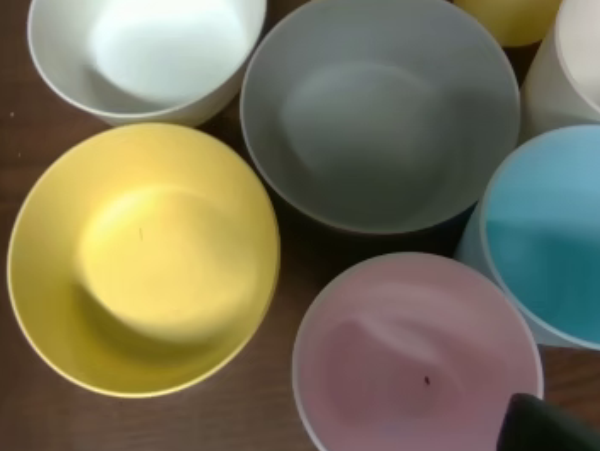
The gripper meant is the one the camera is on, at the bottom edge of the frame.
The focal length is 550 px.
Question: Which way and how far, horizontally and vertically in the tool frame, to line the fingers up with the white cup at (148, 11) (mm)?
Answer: In the end effector's frame, pointing the fingers straight at the white cup at (148, 11) calls for a shift of 47 millimeters left and 55 millimeters up.

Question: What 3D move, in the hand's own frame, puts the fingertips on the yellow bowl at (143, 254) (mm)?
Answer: The gripper should go 44 millimeters left, 55 millimeters down and 177 millimeters forward.

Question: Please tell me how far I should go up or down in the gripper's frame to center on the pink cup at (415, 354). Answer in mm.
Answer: In the gripper's frame, the vertical correction needed to align with the pink cup at (415, 354) is 82 millimeters down.

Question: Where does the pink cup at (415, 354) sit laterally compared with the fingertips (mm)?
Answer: Probably 84 millimeters right.

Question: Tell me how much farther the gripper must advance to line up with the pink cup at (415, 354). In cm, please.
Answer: About 13.2 centimeters along the axis.

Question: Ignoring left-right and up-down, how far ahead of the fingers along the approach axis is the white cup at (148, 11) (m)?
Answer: Roughly 0.268 meters ahead of the tips.

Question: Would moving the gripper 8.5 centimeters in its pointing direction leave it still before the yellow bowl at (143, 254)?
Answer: yes

